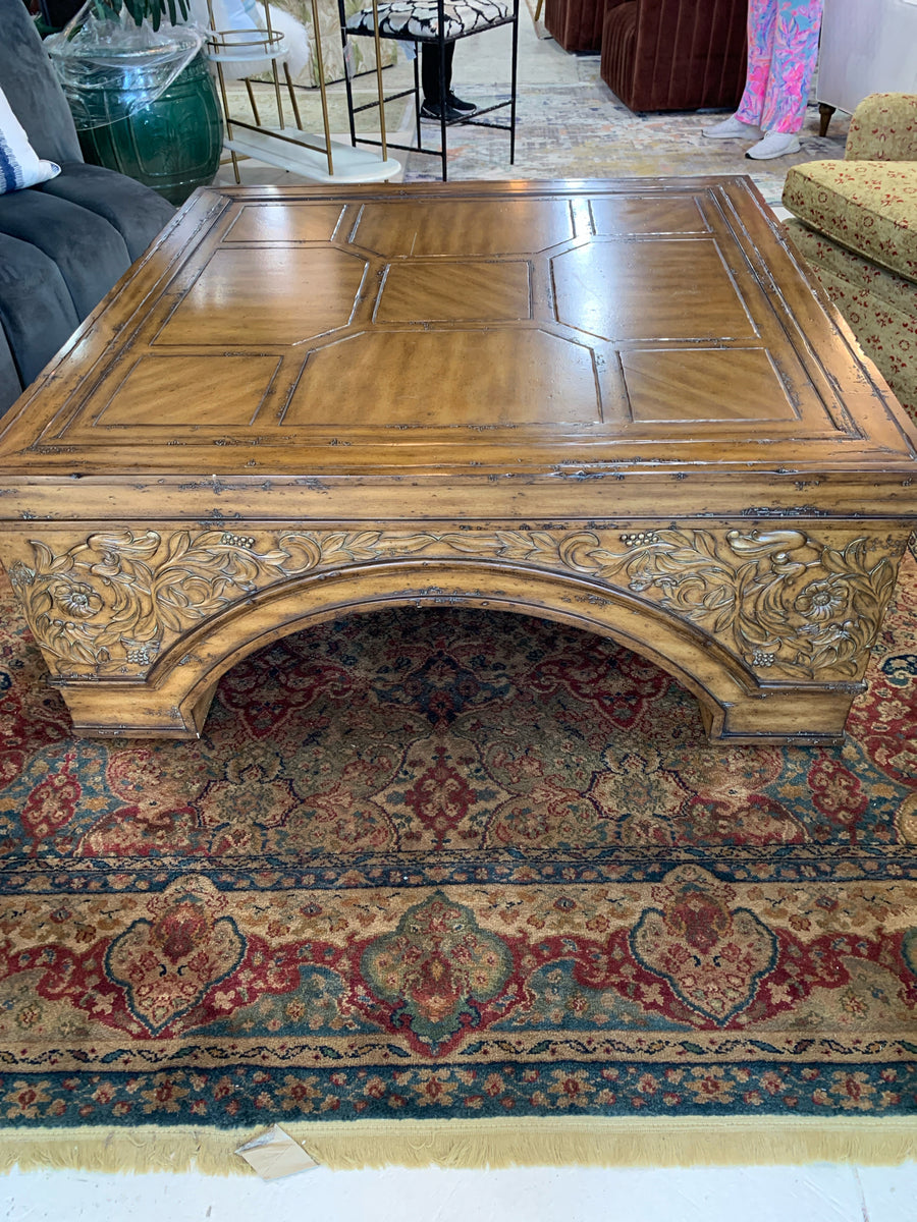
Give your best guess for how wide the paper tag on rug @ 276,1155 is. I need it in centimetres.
5.6 centimetres
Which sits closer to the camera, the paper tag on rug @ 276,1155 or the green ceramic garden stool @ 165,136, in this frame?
the paper tag on rug
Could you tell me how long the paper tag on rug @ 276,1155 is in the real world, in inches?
3.5 inches
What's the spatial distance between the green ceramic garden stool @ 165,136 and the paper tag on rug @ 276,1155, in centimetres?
255.5 centimetres
